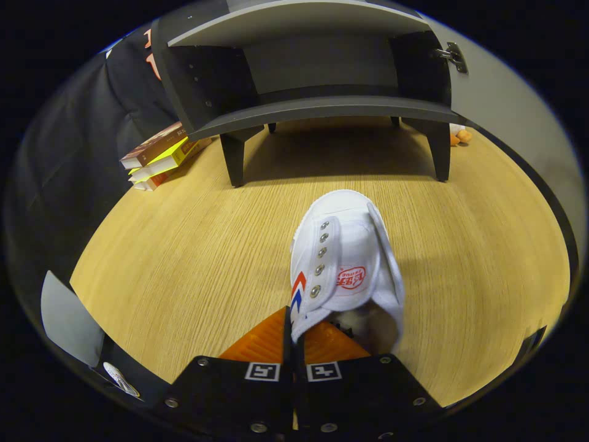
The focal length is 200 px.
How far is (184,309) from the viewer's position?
0.579 ft

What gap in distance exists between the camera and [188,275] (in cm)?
20.8

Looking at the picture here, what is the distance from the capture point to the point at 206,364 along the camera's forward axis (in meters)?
0.060

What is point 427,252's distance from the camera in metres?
0.168

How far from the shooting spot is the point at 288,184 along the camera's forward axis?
0.279m

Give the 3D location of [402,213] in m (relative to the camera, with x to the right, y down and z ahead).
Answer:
(0.124, -0.010, 0.208)

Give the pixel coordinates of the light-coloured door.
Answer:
(511, 117)

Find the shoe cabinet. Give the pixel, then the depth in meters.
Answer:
(320, 104), 0.182 meters

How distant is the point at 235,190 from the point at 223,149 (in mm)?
76

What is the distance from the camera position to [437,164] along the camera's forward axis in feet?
0.754

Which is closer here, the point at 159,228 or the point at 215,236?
the point at 215,236

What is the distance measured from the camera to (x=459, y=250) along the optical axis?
0.158 m

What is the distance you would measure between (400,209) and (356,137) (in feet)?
0.733

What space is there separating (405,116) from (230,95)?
28.0 centimetres

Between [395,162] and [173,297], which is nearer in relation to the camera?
[173,297]

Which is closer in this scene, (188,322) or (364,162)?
(188,322)

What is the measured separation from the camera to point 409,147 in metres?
0.303

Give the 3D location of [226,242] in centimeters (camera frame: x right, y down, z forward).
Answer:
(-8.1, 2.9, 23.1)

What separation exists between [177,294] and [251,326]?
0.353 feet

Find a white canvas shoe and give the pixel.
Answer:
(346, 258)
